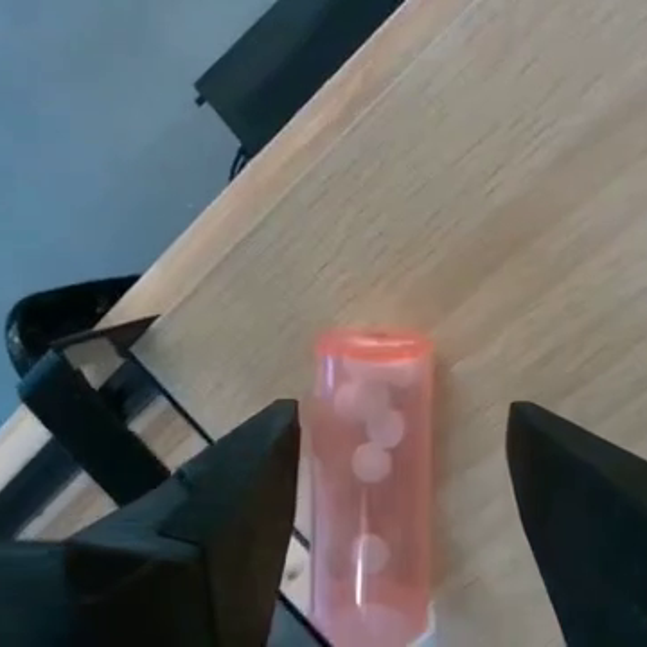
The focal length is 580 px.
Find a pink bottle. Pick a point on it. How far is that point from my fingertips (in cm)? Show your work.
Where the fingertips would meet: pixel (415, 430), depth ~ 11.0 cm
Pink bottle: pixel (371, 439), depth ~ 11.0 cm
Forward = object depth - fingertip depth = 11.0 - 11.0 = 0.0 cm
Right of the fingertips ~ -0.8 cm
Down from the fingertips ~ 0.2 cm
Total distance = sqrt(forward**2 + right**2 + down**2) = sqrt(0.0**2 + (-0.8)**2 + 0.2**2) = 0.8 cm
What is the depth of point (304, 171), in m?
0.113
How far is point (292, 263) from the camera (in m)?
0.117
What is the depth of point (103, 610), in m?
0.038
